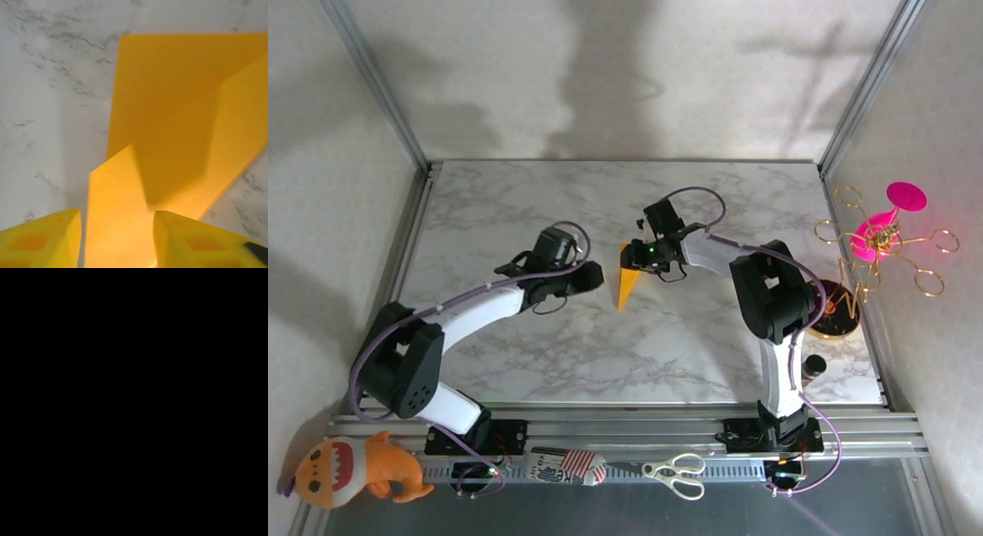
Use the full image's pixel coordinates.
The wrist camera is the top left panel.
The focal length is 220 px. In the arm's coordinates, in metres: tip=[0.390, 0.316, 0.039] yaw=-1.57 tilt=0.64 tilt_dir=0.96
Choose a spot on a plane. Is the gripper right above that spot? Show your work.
Plane: pixel (190, 111)
Where the gripper would land: (126, 214)
Gap right in the image ≈ 0.025 m
Gap up in the image ≈ 0.046 m
Image right, in the arm's axes = (cos(yaw), sin(yaw)) = (cos(-1.57), sin(-1.57)) = (0.001, -1.000)
Image up, in the arm's axes = (-sin(yaw), cos(yaw)) = (1.000, 0.001)
Move = gap right × image right + gap up × image up = 0.025 × (0.001, -1.000) + 0.046 × (1.000, 0.001) = (0.046, -0.025) m
Goal = tip + move = (0.390, 0.316) + (0.046, -0.025) = (0.436, 0.291) m
Length of the move = √(0.046² + (-0.025)²) = 0.052 m
Lined up (within 0.02 m)? 0.052 ≥ 0.02, so no
